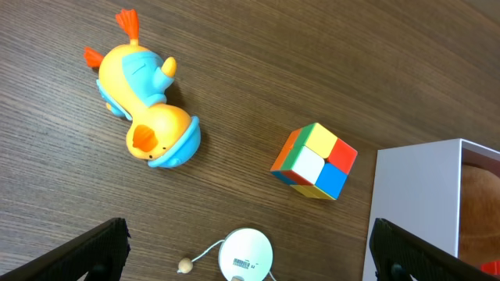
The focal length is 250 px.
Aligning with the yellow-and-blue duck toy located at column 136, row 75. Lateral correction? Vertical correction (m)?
left by 0.083 / up by 0.034
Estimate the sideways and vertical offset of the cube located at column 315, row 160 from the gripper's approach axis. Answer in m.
right by 0.055 / down by 0.038
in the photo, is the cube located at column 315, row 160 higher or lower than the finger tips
higher
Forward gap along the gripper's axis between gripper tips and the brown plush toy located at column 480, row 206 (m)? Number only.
0.110
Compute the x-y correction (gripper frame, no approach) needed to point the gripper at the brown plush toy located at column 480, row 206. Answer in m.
right by 0.211 / down by 0.083
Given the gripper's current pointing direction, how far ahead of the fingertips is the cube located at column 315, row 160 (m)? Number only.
0.116
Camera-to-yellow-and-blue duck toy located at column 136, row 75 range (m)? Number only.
0.185
